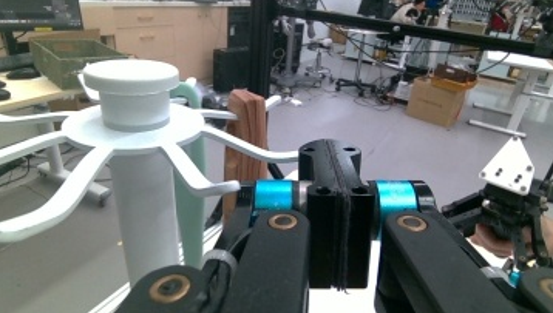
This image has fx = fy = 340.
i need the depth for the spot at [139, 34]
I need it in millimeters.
2750 millimeters
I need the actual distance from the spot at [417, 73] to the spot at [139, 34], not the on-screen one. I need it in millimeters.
2684 millimeters
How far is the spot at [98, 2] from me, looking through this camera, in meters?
2.411 meters
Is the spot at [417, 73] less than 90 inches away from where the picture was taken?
No
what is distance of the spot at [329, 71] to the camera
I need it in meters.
4.225 meters
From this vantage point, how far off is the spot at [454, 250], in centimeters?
6.1 centimeters
